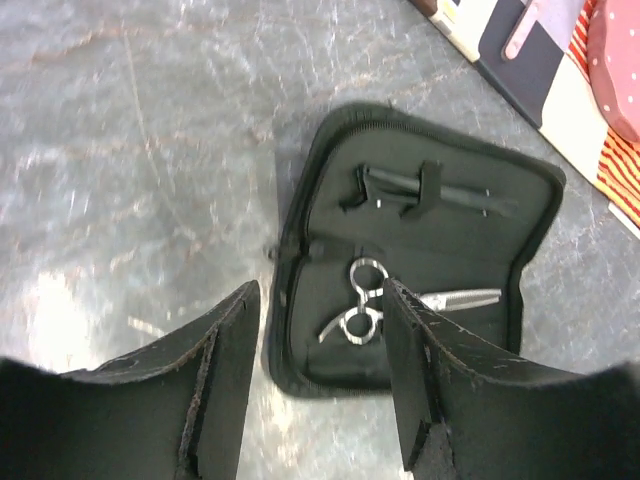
1. Estimate the true distance between the spot at (342, 102) and the spot at (372, 419). Use a full sentence.
The Euclidean distance from the spot at (342, 102) to the spot at (372, 419) measures 22.7 centimeters.
2. Give me the range from the camera to the spot at (372, 419). Use a full sentence.
The distance from the camera to the spot at (372, 419) is 28.3 centimeters.
3. Need to know the nearer one: the spot at (517, 236) or the spot at (342, 102). Use a full sentence.
Between the spot at (517, 236) and the spot at (342, 102), the one closer to the camera is the spot at (342, 102).
